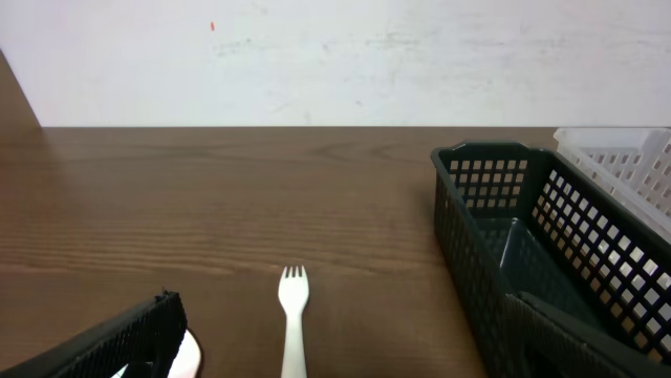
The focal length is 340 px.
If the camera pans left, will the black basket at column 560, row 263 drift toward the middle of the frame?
no
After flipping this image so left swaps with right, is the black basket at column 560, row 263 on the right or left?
left
